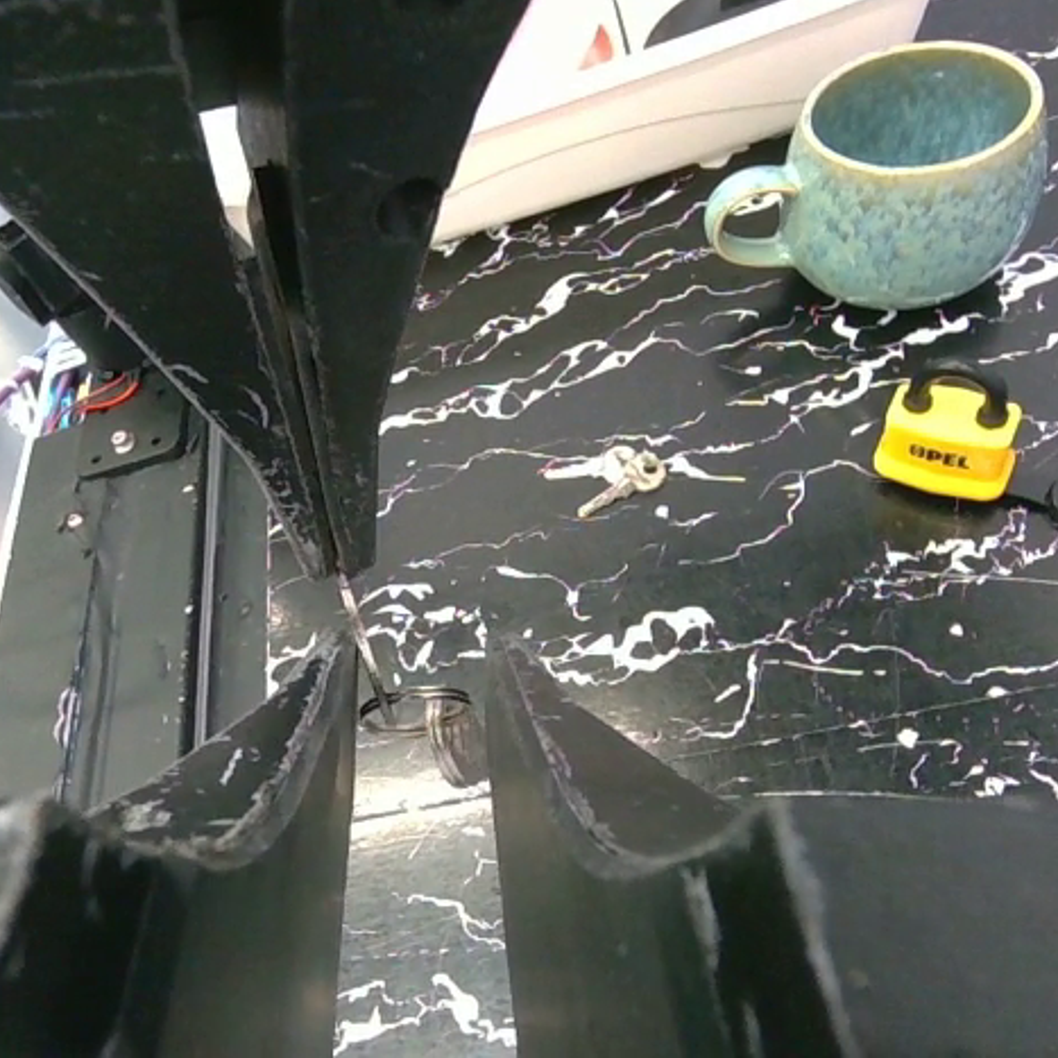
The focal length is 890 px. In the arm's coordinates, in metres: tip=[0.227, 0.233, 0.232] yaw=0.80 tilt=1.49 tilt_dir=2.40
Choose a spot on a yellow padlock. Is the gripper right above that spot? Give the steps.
Yellow padlock: pixel (950, 433)
Going straight down, the gripper lands at: (422, 639)
Offset right in the image ≈ 0.161 m
Offset up in the image ≈ 0.155 m
Image right, in the arm's axes = (cos(yaw), sin(yaw)) = (cos(0.80), sin(0.80)) = (0.697, 0.717)
Image up, in the arm's axes = (-sin(yaw), cos(yaw)) = (-0.717, 0.697)
Move = offset right · image right + offset up · image up = 0.161 · (0.697, 0.717) + 0.155 · (-0.717, 0.697) = (0.001, 0.223) m
Target = tip + move = (0.227, 0.233) + (0.001, 0.223) = (0.228, 0.456) m
Distance to move = √(0.001² + 0.223²) = 0.223 m
Lined up (within 0.02 m)? 0.223 ≥ 0.02, so no
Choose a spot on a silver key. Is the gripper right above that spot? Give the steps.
Silver key: pixel (642, 474)
Going straight down, the gripper lands at: (422, 639)
Offset right in the image ≈ 0.044 m
Offset up in the image ≈ 0.188 m
Image right, in the arm's axes = (cos(yaw), sin(yaw)) = (cos(0.80), sin(0.80)) = (0.697, 0.717)
Image up, in the arm's axes = (-sin(yaw), cos(yaw)) = (-0.717, 0.697)
Move = offset right · image right + offset up · image up = 0.044 · (0.697, 0.717) + 0.188 · (-0.717, 0.697) = (-0.104, 0.163) m
Target = tip + move = (0.227, 0.233) + (-0.104, 0.163) = (0.123, 0.396) m
Distance to move = √((-0.104)² + 0.163²) = 0.193 m
Lined up (within 0.02 m)? 0.193 ≥ 0.02, so no
